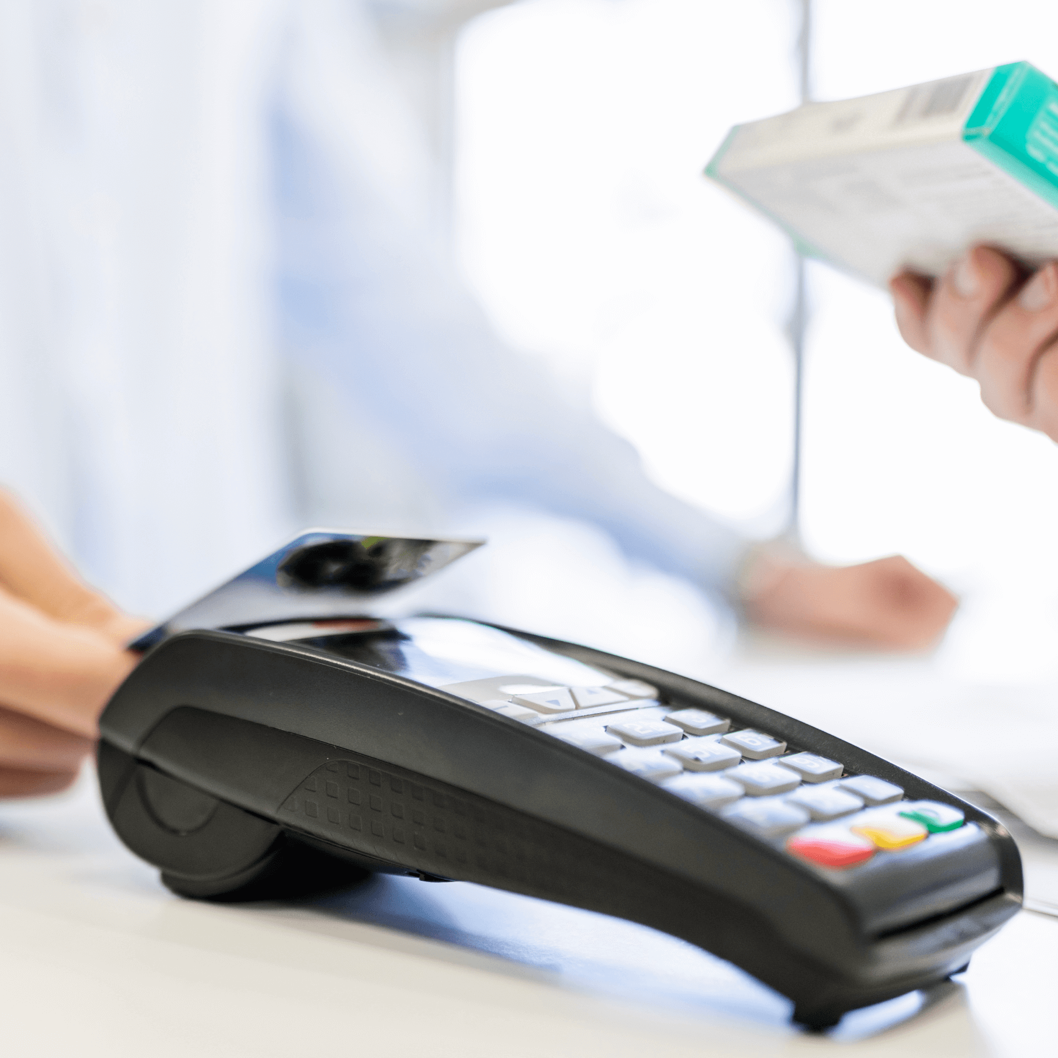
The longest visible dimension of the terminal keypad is 8.4 cm.
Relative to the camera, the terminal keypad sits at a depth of 27.6 cm.
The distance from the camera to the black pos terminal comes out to 27.3 cm.
